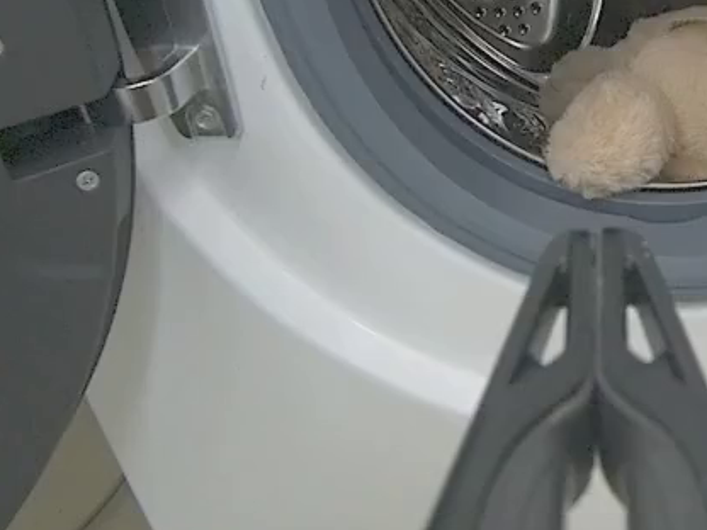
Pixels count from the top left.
**What depth does the camera see the plush toy at x=687, y=107 at, in centimeters?**
43.9 cm

**In terms of depth, which comes first from the camera: the spot at x=276, y=510 or the spot at x=11, y=65?**
the spot at x=11, y=65

**Out of the spot at x=21, y=102 and the spot at x=194, y=474, which one is the farther away?**
the spot at x=194, y=474

**From where the camera sits, does the spot at x=570, y=4 lie nearer than the spot at x=323, y=354? (yes/no)**
no

**Could you tell me how far apart the spot at x=570, y=4 and the plush toy at x=687, y=107 really are, in centimeters?**
25.9 cm

**Give me the depth of the spot at x=174, y=362. (Unit: centimeters)**
46.1 cm

